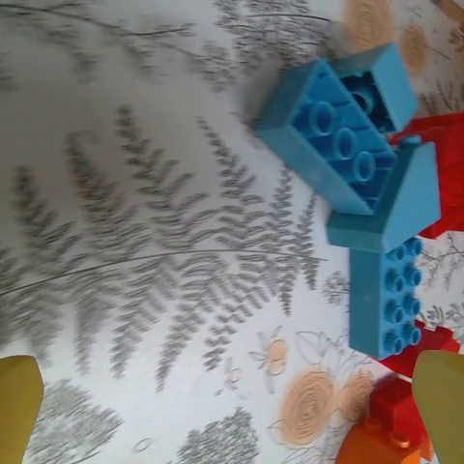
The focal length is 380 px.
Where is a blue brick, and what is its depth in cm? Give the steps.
Position in the image: (314, 125)
Opposite edges: (299, 173), (362, 110)
Apparent size = √((362 - 299)² + (173 - 110)²) = 89 px
True size ≈ 3.6 cm
Distance from the camera = focal length × true size / apparent size = 380 × 3.6 / 89 = 15.4 cm
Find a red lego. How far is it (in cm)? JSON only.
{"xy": [439, 338], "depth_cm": 20.5}
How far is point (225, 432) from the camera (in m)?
0.16
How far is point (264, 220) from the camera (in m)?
0.16
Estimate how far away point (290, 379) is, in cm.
18.1
